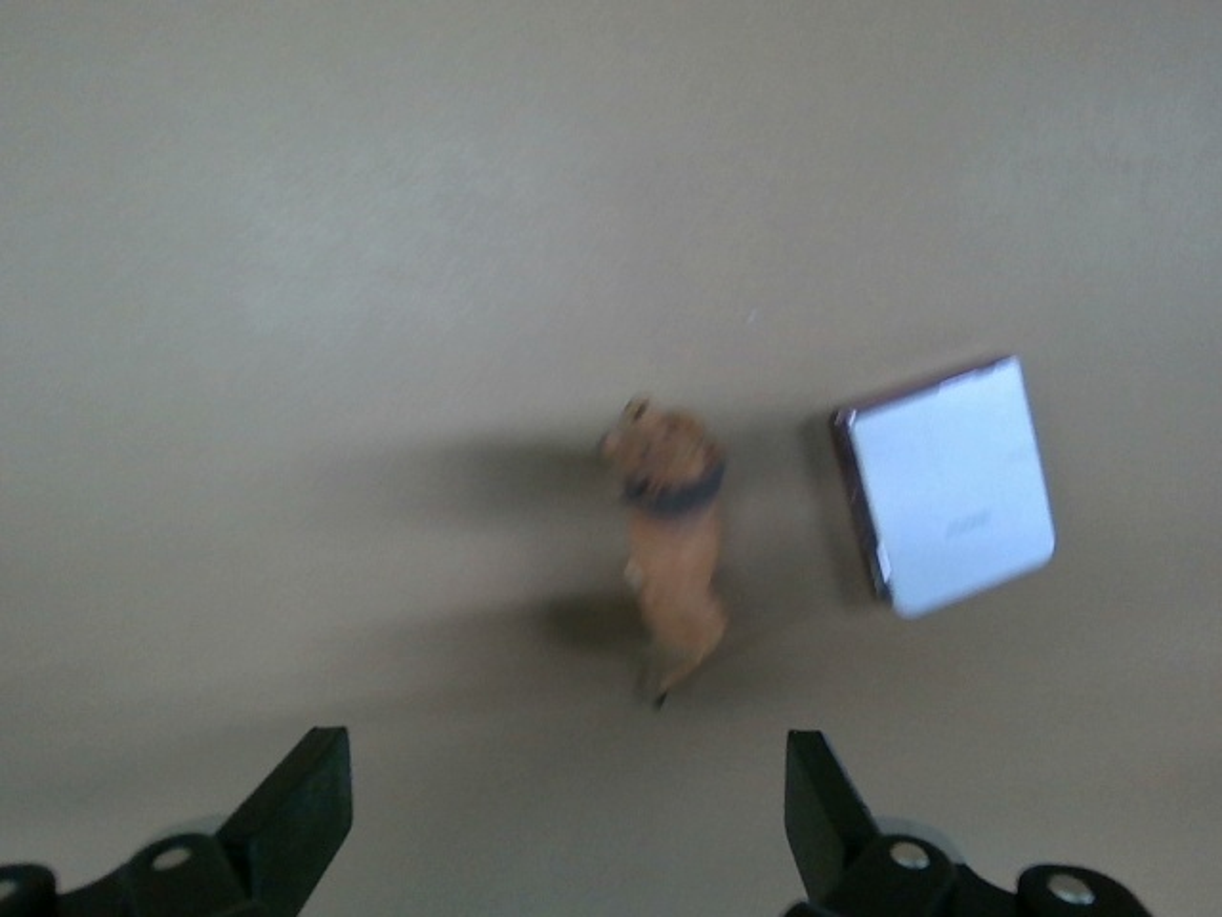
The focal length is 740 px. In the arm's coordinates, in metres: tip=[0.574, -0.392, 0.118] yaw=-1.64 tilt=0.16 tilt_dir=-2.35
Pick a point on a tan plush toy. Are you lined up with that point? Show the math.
Tan plush toy: at (663, 453)
Going straight down, the gripper lands at: (549, 561)
Gap right in the image ~ 0.034 m
Gap up in the image ~ 0.053 m
Image right, in the arm's axes = (cos(yaw), sin(yaw)) = (cos(-1.64), sin(-1.64)) = (-0.069, -0.998)
Image up, in the arm's axes = (-sin(yaw), cos(yaw)) = (0.998, -0.069)
Move = gap right * image right + gap up * image up = 0.034 * (-0.069, -0.998) + 0.053 * (0.998, -0.069) = (0.051, -0.038) m
Target = tip + move = (0.574, -0.392) + (0.051, -0.038) = (0.625, -0.430) m
Distance to move = sqrt(0.051**2 + (-0.038)**2) = 0.064 m
Lined up (within 0.02 m)? 0.064 >= 0.02, so no
